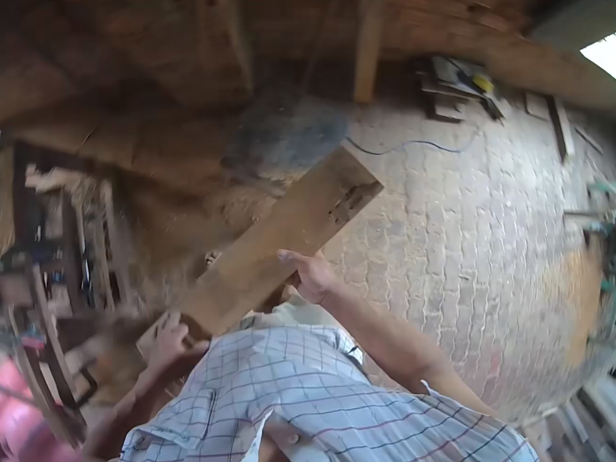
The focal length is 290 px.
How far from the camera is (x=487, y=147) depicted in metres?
1.446

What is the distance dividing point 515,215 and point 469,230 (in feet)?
1.352

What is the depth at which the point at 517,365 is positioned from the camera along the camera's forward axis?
1.626 m

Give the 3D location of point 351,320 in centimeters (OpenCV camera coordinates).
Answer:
(7.6, 15.5, 48.3)

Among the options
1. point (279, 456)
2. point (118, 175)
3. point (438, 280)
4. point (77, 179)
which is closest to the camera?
point (279, 456)

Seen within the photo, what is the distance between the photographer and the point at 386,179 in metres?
1.407

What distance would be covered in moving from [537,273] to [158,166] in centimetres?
241.5

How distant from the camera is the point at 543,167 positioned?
4.922 feet

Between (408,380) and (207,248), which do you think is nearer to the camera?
(408,380)

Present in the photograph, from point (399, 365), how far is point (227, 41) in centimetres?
95.3

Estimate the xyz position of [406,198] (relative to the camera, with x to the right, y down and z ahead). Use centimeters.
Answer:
(50.3, -16.3, 142.5)

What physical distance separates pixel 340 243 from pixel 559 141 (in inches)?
71.91

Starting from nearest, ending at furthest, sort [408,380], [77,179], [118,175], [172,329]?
[408,380] → [172,329] → [77,179] → [118,175]

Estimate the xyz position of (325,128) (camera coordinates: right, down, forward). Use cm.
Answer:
(5.9, -32.6, 89.6)

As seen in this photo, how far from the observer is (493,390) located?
1.624 m

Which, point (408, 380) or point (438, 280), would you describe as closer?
point (408, 380)

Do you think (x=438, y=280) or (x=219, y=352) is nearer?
(x=219, y=352)

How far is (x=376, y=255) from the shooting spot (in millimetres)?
1418

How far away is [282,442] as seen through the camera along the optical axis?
0.219 metres

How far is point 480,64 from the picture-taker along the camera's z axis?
46.66 inches

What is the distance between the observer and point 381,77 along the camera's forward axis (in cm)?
124.4

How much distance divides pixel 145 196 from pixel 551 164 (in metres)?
2.580

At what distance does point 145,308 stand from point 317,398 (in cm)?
135.8
